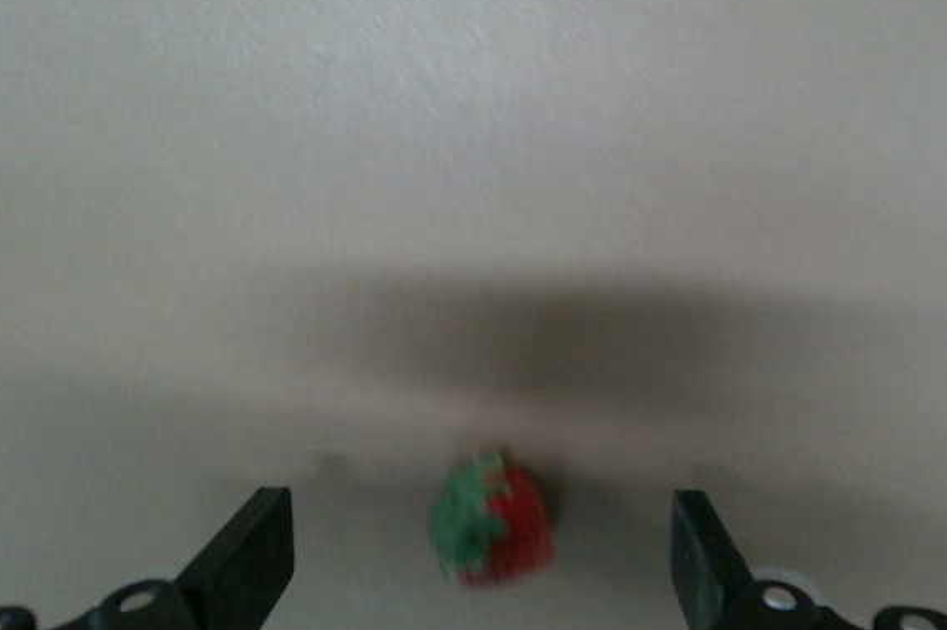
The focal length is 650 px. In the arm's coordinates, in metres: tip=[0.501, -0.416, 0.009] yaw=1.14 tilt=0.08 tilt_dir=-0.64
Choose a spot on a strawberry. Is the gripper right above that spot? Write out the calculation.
Strawberry: at (488, 526)
Where the gripper would land: (483, 503)
Gap right in the image ~ 0.002 m
Gap up in the image ~ -0.004 m
Image right, in the arm's axes = (cos(yaw), sin(yaw)) = (cos(1.14), sin(1.14)) = (0.418, 0.909)
Image up, in the arm's axes = (-sin(yaw), cos(yaw)) = (-0.909, 0.418)
Move = gap right * image right + gap up * image up = 0.002 * (0.418, 0.909) + (-0.004) * (-0.909, 0.418) = (0.004, 0.000) m
Goal = tip + move = (0.501, -0.416) + (0.004, 0.000) = (0.505, -0.416) m
Length of the move = sqrt(0.004**2 + 0.000**2) = 0.004 m
Lined up (within 0.02 m)? 0.004 < 0.02, so yes
